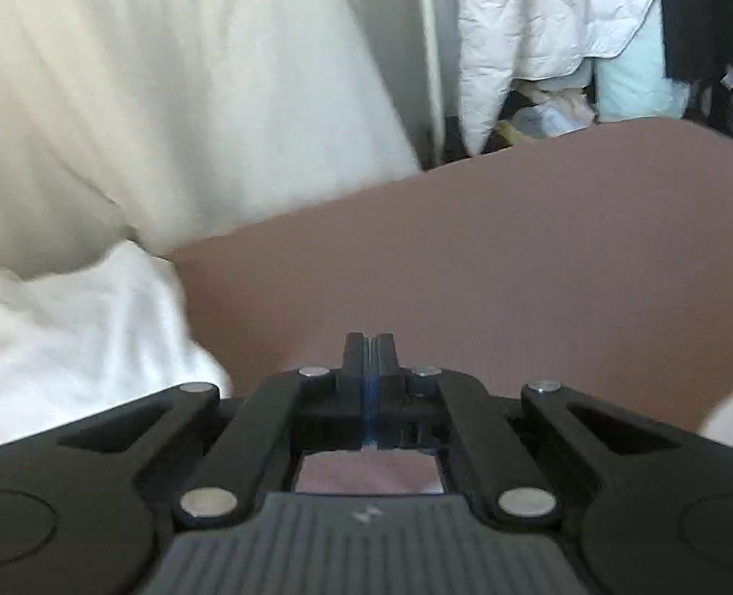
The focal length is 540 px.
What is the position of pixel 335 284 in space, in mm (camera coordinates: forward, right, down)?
(521, -30, -12)

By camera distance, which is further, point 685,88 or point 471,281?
point 685,88

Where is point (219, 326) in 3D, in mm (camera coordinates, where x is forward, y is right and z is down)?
(488, -135, 28)

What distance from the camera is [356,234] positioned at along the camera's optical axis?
0.591 meters

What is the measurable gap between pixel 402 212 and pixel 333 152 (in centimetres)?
28.8

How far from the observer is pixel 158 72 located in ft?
2.244

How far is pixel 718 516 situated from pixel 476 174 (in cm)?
66.1

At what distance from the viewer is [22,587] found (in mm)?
45

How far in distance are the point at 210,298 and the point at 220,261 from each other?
6.6 cm

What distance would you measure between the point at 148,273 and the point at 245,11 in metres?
0.463

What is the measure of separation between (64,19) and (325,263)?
0.520 metres

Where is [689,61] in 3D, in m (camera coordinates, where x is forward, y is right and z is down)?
(1.047, 0.784, -0.546)

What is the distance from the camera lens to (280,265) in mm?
561

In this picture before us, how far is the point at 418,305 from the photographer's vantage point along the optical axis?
1.583 feet

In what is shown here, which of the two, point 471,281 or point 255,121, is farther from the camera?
point 255,121

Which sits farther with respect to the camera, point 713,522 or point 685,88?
point 685,88

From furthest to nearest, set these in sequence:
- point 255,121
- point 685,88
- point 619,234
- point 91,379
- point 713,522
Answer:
point 685,88, point 255,121, point 619,234, point 91,379, point 713,522

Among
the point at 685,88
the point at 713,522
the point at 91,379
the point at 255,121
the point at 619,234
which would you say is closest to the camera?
the point at 713,522

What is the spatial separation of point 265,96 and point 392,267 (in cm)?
40.9

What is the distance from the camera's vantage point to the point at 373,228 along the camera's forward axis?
60.0 cm

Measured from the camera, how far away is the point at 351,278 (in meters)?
0.527

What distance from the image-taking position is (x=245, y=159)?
31.44 inches

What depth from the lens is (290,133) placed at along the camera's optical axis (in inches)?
32.09
